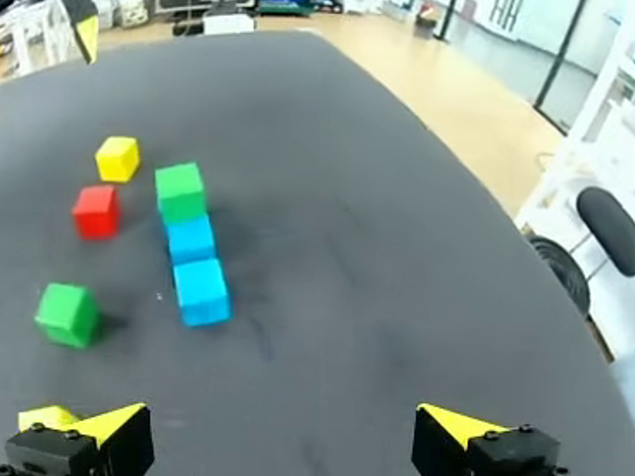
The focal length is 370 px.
How do I get the red cube @ [99, 200] to the location of the small matt blue cube @ [202, 287]? Answer in camera directions: left/right, up/down, forward/back. 9.8 cm right, 6.7 cm down and 3.3 cm back.
In camera-relative terms, what left/right, up/down and forward/back movement carries the small matt blue cube @ [202, 287] to the position of the yellow cube @ [118, 157]? 10.3 cm left, 11.6 cm up and 6.7 cm forward.
Does the small matt blue cube @ [202, 287] come in narrower than 6 cm? (yes/no) Yes.
For the yellow cube @ [118, 157] to reach the location of the green cube @ [178, 183], what distances along the camera's left/right, up/down and forward/back are needed? 8.1 cm right, 4.6 cm down and 5.7 cm back.
